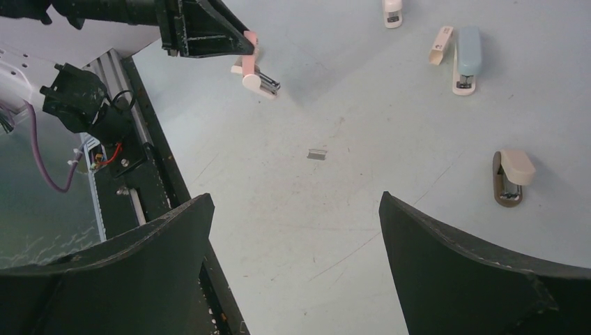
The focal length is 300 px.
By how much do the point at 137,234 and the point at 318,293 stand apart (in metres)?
0.310

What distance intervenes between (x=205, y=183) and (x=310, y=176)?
0.174 m

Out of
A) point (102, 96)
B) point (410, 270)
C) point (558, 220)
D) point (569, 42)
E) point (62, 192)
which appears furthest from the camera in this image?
point (62, 192)

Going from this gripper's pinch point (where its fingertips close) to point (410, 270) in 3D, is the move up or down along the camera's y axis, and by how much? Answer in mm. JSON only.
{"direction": "down", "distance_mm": 21}

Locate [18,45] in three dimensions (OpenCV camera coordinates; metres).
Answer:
(-0.619, -0.271, 0.661)

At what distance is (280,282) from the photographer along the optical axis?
38.2 centimetres

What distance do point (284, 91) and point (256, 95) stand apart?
51 mm

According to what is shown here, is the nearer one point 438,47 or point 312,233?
point 312,233

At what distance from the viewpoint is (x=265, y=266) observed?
1.302 feet

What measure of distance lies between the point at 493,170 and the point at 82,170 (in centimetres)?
69.0

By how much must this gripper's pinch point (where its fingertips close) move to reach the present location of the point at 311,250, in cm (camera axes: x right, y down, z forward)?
(1.9, 9.1, 24.0)

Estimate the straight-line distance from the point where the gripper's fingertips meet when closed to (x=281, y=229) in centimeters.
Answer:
27.4

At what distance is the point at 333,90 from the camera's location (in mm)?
503

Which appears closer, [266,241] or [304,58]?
[266,241]

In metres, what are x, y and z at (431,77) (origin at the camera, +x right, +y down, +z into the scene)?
(0.206, -0.140, 0.463)

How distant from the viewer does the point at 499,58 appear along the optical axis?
446 mm

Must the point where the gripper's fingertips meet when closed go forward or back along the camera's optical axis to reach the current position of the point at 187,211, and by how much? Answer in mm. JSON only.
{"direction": "back", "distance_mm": 33}

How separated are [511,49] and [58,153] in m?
0.849

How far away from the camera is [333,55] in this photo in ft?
1.773

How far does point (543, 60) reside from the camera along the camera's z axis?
0.426m

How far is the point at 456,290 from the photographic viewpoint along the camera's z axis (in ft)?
0.255

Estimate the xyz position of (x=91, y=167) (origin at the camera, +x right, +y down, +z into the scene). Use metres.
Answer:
(-0.394, 0.000, 0.568)

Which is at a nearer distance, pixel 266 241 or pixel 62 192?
pixel 266 241

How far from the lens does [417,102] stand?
0.449 m

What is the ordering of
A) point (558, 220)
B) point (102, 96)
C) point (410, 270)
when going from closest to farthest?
point (410, 270), point (558, 220), point (102, 96)

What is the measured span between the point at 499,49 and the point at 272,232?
0.438m

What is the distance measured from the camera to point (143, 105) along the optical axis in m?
0.628
